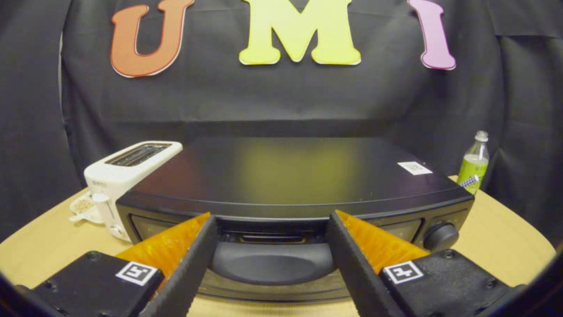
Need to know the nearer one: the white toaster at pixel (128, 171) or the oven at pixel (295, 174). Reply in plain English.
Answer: Of the white toaster at pixel (128, 171) and the oven at pixel (295, 174), the lower depth value goes to the oven.
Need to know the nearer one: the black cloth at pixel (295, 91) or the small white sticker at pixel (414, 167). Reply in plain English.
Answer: Of the black cloth at pixel (295, 91) and the small white sticker at pixel (414, 167), the lower depth value goes to the small white sticker.
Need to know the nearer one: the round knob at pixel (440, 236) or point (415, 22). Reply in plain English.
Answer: Of the round knob at pixel (440, 236) and point (415, 22), the lower depth value goes to the round knob at pixel (440, 236).
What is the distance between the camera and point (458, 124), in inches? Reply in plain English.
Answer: The range from the camera to point (458, 124) is 24 inches.
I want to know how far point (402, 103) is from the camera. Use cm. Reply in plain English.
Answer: The camera is separated from point (402, 103) by 57 centimeters.
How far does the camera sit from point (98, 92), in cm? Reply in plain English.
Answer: The range from the camera to point (98, 92) is 50 centimeters.
